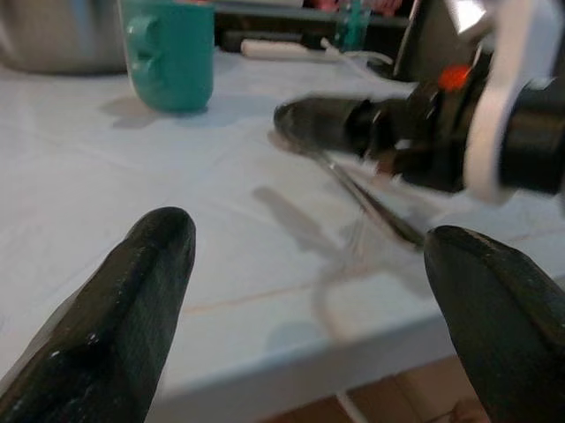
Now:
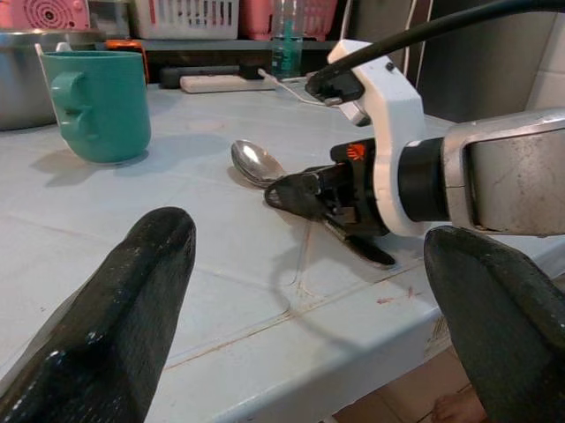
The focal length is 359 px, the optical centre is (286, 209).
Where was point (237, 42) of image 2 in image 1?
[301, 11]
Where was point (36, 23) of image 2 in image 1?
out of view
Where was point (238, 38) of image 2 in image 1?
[304, 6]
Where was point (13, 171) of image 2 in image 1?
[83, 111]
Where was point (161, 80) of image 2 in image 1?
[223, 43]
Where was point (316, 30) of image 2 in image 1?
[385, 4]
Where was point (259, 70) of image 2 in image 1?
[323, 40]
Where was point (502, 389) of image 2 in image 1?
on the gripper
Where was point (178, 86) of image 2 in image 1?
[239, 51]
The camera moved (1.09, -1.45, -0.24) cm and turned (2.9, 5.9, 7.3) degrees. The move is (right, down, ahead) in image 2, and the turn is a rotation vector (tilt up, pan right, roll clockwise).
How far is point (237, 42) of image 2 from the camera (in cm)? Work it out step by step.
Same point in image 1: (301, 11)
Lens distortion: small
Without the rotation = (301, 11) rotated by (-2.9, -5.9, -7.3) degrees = (241, 35)
Shift in y = 35 - 42 = -7 px, too small to triangulate
Estimated depth ≈ 79.5 cm
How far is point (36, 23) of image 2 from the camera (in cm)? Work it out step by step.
Same point in image 1: out of view, so can't triangulate
Estimated depth ≈ 58.4 cm
